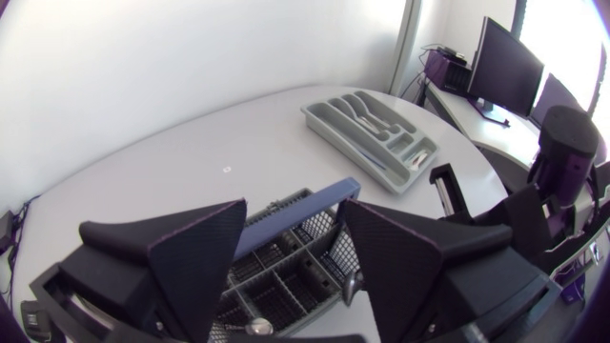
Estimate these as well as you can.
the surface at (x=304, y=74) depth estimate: 82.9 cm.
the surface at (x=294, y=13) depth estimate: 62.9 cm.
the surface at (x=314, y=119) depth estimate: 57.1 cm.
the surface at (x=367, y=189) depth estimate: 47.0 cm.
